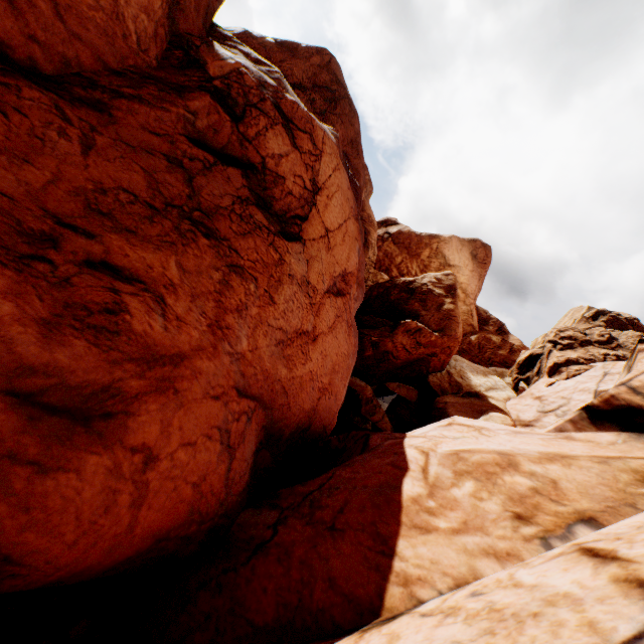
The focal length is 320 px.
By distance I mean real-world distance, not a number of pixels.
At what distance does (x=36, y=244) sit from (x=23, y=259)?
0.50m

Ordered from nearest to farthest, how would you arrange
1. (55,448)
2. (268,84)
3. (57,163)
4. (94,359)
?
(55,448)
(94,359)
(57,163)
(268,84)

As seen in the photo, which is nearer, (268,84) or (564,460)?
(564,460)

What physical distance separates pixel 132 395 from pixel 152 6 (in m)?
11.7

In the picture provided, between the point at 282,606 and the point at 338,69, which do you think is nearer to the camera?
the point at 282,606

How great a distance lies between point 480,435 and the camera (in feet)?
29.0

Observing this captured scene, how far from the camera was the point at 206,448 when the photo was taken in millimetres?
6176

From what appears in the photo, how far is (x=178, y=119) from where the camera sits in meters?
9.55

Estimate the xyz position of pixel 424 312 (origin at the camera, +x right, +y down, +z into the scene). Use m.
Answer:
(9.51, -0.89, 29.97)

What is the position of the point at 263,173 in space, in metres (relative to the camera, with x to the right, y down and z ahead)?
(-2.05, -5.16, 11.20)

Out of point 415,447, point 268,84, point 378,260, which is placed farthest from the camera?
point 378,260

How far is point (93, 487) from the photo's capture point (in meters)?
4.44

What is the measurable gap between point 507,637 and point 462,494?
13.3 ft

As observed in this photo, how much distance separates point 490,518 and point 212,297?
7.25 m

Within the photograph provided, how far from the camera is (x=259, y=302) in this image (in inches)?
348

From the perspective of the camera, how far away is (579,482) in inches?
251

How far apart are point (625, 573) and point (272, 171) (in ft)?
40.4

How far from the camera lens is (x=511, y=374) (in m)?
32.8

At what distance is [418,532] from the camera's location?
6.21 m

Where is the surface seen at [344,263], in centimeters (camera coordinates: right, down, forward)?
(100, -260, 1421)

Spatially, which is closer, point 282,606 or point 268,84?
point 282,606

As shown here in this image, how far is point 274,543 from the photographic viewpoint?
6922 mm

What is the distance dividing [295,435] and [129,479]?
7.02 meters
